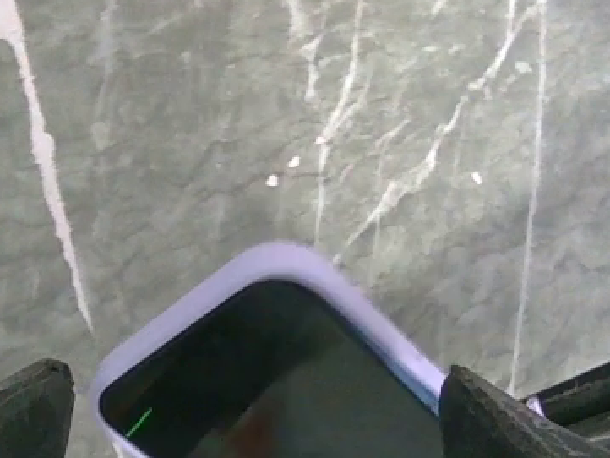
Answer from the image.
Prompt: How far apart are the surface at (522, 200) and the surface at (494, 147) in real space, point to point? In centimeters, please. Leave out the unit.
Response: 2.6

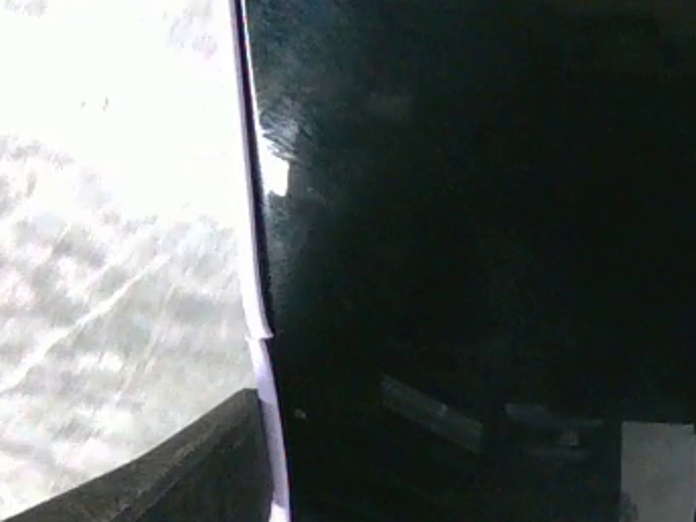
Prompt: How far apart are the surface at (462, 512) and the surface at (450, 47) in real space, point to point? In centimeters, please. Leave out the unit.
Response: 7.8

